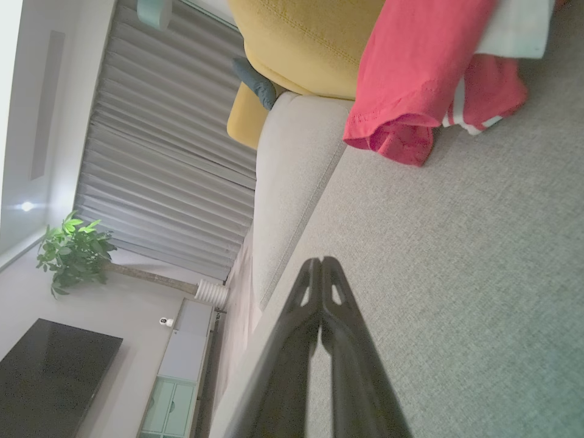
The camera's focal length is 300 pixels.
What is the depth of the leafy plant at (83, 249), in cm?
312.2
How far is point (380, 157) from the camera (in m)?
0.285
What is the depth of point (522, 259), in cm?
13.7
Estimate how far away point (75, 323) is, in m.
2.736
